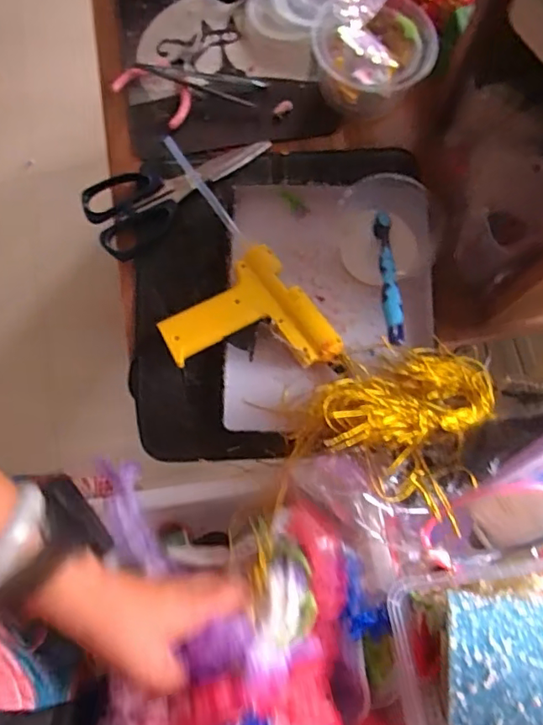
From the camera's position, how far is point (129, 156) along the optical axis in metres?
0.560

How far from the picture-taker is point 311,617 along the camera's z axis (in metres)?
0.380

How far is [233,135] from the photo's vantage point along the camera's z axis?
0.535 metres

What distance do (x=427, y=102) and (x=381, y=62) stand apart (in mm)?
56

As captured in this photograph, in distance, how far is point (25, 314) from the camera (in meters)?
1.319

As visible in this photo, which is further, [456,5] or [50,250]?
[50,250]

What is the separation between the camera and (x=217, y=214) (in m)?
0.495

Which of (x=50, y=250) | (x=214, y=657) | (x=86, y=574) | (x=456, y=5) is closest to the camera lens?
(x=86, y=574)

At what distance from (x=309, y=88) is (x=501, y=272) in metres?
0.282

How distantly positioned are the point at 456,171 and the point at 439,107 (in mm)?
60

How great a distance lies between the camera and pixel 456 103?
1.582 feet

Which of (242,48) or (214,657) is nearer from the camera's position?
(214,657)

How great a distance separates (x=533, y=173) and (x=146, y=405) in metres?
0.388

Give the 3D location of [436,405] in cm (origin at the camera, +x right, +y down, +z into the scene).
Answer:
(13.4, 3.5, 42.8)

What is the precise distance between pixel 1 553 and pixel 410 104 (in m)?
0.505

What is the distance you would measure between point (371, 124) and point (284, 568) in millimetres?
432

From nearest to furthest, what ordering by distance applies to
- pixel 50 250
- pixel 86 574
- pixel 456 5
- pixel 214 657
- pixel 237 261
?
pixel 86 574
pixel 214 657
pixel 237 261
pixel 456 5
pixel 50 250

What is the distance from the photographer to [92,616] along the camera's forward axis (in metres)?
0.324

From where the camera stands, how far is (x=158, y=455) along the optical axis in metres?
0.479

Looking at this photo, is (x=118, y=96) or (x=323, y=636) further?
(x=118, y=96)

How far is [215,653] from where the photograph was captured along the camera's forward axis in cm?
36.7

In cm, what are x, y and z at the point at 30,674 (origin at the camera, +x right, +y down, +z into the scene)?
(-15.7, 20.2, 34.3)

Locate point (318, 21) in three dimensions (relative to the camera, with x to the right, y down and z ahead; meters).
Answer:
(0.046, -0.333, 0.517)
